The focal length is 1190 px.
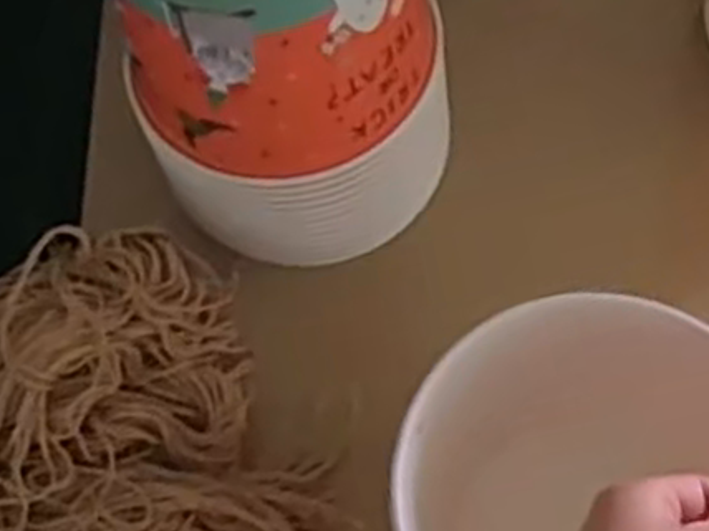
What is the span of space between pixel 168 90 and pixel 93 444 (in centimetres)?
17.0

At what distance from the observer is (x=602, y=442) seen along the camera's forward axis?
1.574 ft

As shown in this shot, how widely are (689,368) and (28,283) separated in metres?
0.321

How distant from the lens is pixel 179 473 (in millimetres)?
589

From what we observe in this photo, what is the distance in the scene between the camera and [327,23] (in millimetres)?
498

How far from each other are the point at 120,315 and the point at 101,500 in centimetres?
9.0

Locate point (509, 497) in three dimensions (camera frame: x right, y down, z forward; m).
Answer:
(0.062, 0.092, 0.477)

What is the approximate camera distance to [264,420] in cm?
70.3

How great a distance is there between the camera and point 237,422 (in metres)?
0.600

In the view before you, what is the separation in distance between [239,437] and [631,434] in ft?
0.685

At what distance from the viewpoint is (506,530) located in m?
0.475

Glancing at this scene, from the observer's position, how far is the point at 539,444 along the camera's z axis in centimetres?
48.0

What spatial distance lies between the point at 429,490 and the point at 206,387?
0.164 metres

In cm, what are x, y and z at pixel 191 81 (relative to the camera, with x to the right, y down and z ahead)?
(-7.3, -8.3, 52.9)

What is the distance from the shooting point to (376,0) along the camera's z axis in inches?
20.05

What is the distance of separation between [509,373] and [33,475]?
0.754 feet

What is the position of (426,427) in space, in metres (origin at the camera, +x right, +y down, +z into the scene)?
(0.029, 0.065, 0.481)

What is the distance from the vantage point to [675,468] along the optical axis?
0.475 metres
